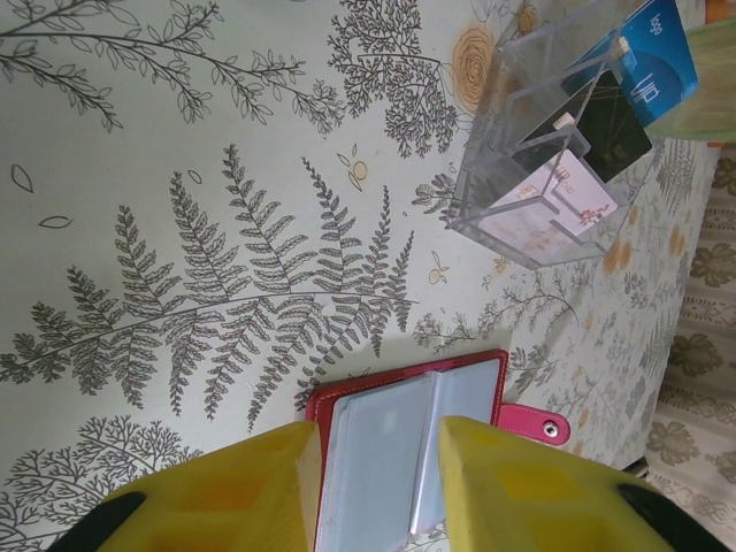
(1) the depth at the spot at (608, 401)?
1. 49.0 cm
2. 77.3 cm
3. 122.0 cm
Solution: 1
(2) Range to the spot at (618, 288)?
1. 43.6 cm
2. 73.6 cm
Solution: 1
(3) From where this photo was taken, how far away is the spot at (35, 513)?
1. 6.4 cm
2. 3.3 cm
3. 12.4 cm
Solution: 3
